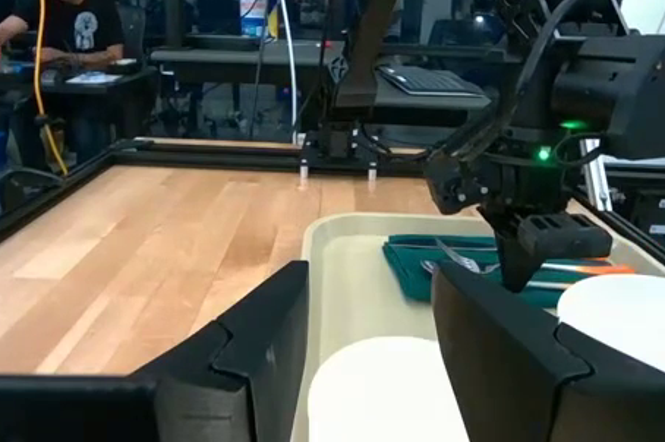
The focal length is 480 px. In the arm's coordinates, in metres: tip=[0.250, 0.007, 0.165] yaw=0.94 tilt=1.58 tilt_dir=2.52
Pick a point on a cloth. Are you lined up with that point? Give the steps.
Cloth: at (407, 249)
Going straight down, the gripper lands: below the image
Offset right in the image ≈ 0.087 m
Offset up in the image ≈ 0.359 m
Image right, in the arm's axes = (cos(yaw), sin(yaw)) = (cos(0.94), sin(0.94)) = (0.590, 0.808)
Image up, in the arm's axes = (-sin(yaw), cos(yaw)) = (-0.808, 0.590)
Move = offset right · image right + offset up · image up = 0.087 · (0.590, 0.808) + 0.359 · (-0.808, 0.590) = (-0.239, 0.282) m
Target = tip + move = (0.250, 0.007) + (-0.239, 0.282) = (0.011, 0.289) m
Distance to move = √((-0.239)² + 0.282²) = 0.370 m
Lined up (within 0.02 m)? 0.370 ≥ 0.02, so no
